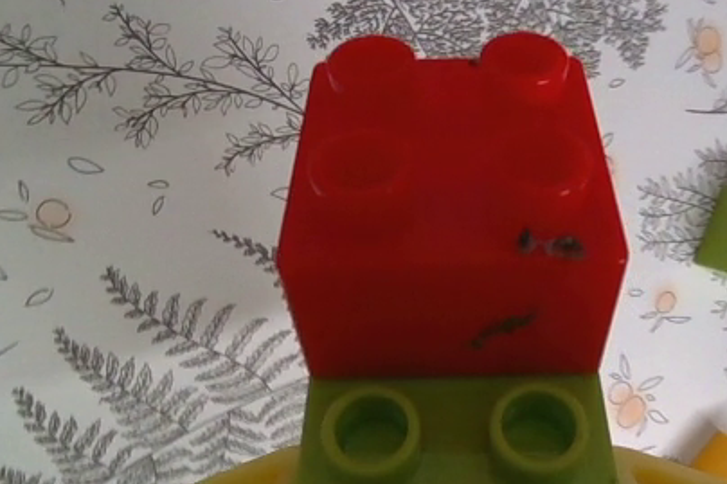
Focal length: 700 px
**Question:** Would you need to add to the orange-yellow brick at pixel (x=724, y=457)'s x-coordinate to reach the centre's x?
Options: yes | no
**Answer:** no

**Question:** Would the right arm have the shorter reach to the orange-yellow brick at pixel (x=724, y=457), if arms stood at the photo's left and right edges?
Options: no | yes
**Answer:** yes

